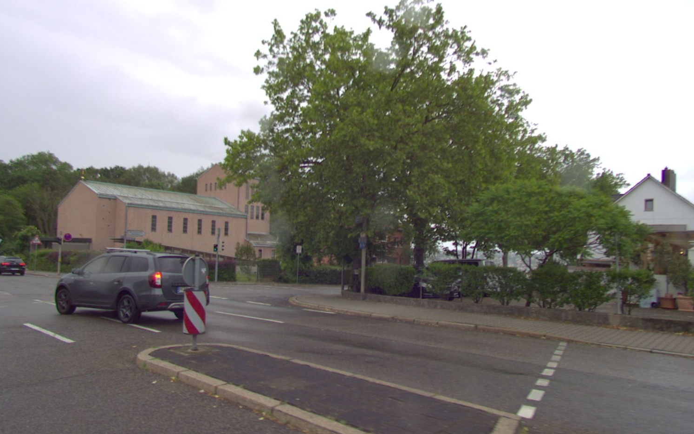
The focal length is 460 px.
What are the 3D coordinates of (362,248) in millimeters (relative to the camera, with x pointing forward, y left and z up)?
(19836, -632, -1315)

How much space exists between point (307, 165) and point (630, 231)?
10178 mm

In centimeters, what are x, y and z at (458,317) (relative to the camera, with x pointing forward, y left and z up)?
(1271, -302, -267)

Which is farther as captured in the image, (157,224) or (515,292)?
(157,224)

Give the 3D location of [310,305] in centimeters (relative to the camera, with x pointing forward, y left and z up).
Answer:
(1672, 135, -313)

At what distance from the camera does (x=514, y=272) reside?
13.4 m

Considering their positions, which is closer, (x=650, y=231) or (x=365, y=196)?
(x=650, y=231)

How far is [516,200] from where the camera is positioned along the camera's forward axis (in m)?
15.0

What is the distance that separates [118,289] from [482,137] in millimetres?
13265

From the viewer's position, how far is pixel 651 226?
12.7 m

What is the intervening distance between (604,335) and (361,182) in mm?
8938

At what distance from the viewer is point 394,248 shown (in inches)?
972

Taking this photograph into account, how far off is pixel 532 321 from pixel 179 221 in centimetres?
6265

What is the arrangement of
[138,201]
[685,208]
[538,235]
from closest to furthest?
[538,235] < [685,208] < [138,201]

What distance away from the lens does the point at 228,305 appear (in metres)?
15.2

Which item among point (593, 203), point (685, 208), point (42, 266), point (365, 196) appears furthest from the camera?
point (42, 266)

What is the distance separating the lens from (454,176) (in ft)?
68.3

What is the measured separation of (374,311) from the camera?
14.0m

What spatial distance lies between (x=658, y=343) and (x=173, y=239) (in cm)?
6498

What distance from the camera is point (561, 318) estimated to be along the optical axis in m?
12.3

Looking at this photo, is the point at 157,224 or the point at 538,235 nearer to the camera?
the point at 538,235

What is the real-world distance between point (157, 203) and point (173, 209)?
2577 millimetres

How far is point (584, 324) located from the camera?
11637mm
